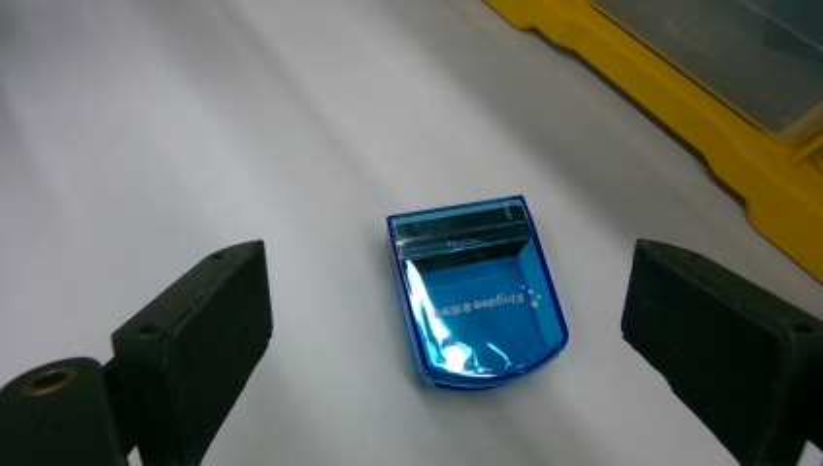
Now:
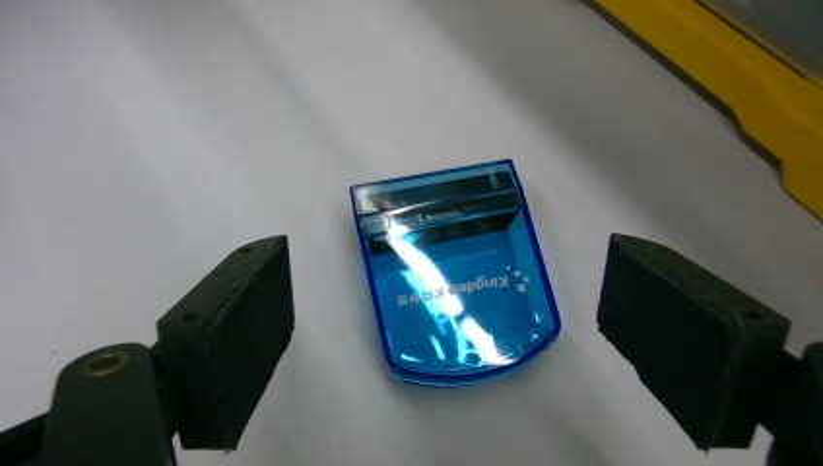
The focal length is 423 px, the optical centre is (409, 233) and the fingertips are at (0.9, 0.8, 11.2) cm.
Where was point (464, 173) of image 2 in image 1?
[483, 207]
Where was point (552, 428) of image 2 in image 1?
[560, 427]
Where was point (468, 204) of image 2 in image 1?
[487, 233]
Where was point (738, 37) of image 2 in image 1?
[706, 97]
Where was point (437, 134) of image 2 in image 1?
[455, 172]
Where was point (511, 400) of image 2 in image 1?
[524, 403]
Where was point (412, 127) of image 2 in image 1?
[434, 165]
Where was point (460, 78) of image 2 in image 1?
[474, 124]
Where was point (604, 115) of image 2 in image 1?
[598, 158]
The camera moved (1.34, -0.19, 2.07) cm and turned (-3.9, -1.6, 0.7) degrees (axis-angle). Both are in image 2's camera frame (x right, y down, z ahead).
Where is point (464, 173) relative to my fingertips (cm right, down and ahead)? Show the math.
Match in image 1: (483, 207)
Lens distortion: small
With the camera's turn undone = (483, 207) rotated by (3.9, 1.6, -0.7) degrees = (495, 177)
Shift in x = 495 - 464 = 31 px
Pixels from centre = 495 - 409 = 86 px
Depth = (focal length * move right - pixels from centre * move ahead) / shift = (423 * 1.34 - 86 * 2.07) / 31 = (566.82 - 178.02) / 31 = 388.8 / 31 = 12.5 cm
Right of the camera = (x - centre x) * depth / focal length = (464 - 409) * 12.5 / 423 = 1.6 cm
Down from the camera = (y - centre y) * depth / focal length = (173 - 233) * 12.5 / 423 = -1.8 cm
From the fingertips = (right, down, depth) - fingertips = (1.6, -1.8, 12.5) - (0.9, 0.8, 11.2) = (0.7, -2.6, 1.3) cm
Between the fingers? no
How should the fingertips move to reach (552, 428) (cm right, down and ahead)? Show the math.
Match in image 1: (560, 427)
Lens distortion: small
With the camera's turn undone = (560, 427) rotated by (3.9, 1.6, -0.7) degrees = (571, 393)
Shift in y = 393 - 428 = -35 px
Pixels from centre = 393 - 233 = 160 px
Depth = (focal length * move down - pixels from centre * move ahead) / shift = (423 * (-0.19) - 160 * 2.07) / (-35) = (-80.37 - 331.2) / (-35) = -411.57 / (-35) = 11.8 cm
Right of the camera = (x - centre x) * depth / focal length = (552 - 409) * 11.8 / 423 = 4.0 cm
Down from the camera = (y - centre y) * depth / focal length = (428 - 233) * 11.8 / 423 = 5.4 cm
From the fingertips = (right, down, depth) - fingertips = (4.0, 5.4, 11.8) - (0.9, 0.8, 11.2) = (3.1, 4.6, 0.6) cm
Between the fingers? no
